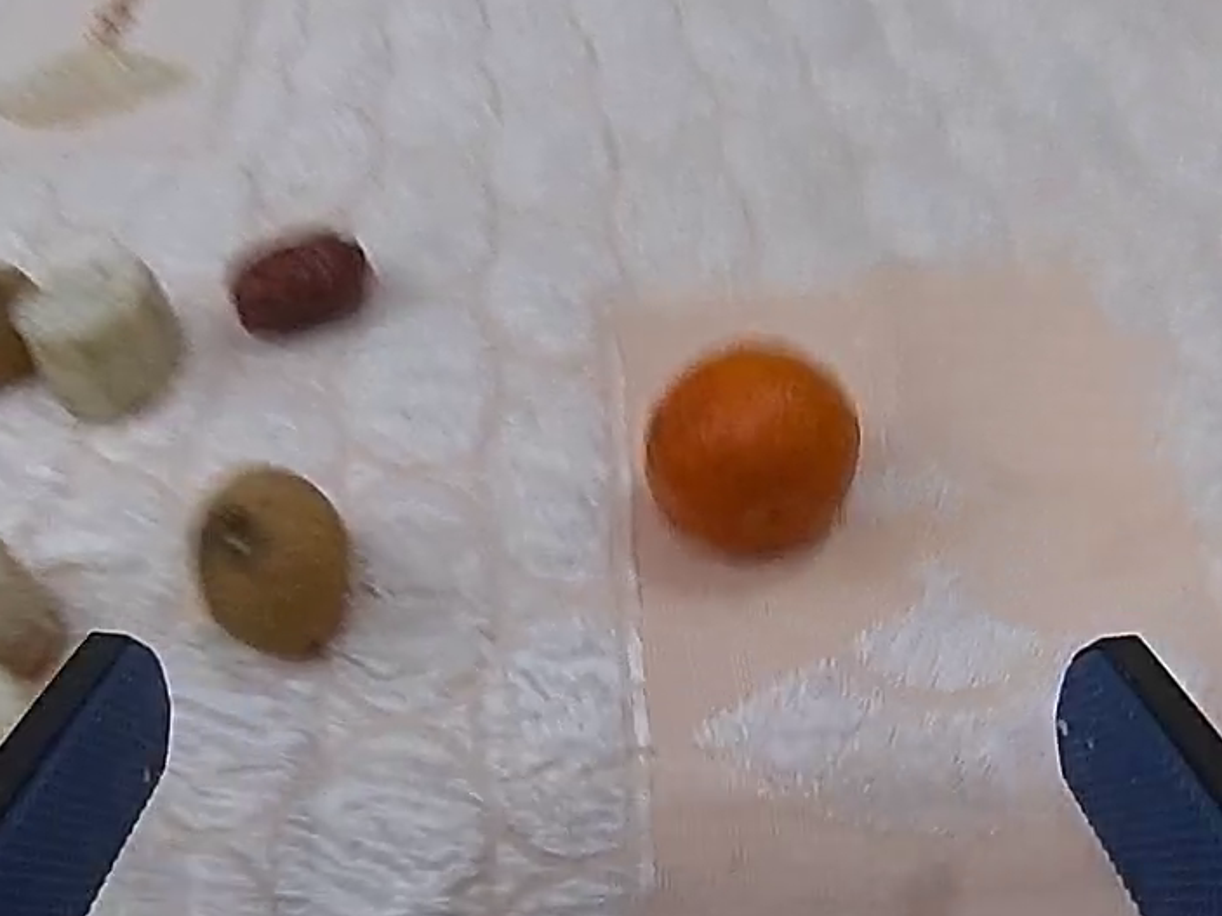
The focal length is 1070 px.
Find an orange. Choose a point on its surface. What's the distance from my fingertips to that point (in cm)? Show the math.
Where the fingertips would meet: pixel (602, 640), depth ~ 12.9 cm
Orange: pixel (757, 431), depth ~ 15.9 cm
Ahead = object depth - fingertip depth = 15.9 - 12.9 = 3.0 cm
Right of the fingertips ~ 2.3 cm
Down from the fingertips ~ -2.3 cm
Distance = sqrt(ahead**2 + right**2 + down**2) = sqrt(3.0**2 + 2.3**2 + (-2.3)**2) = 4.4 cm
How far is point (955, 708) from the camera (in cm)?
15.4
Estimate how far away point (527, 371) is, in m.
0.207
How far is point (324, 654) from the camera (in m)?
0.166
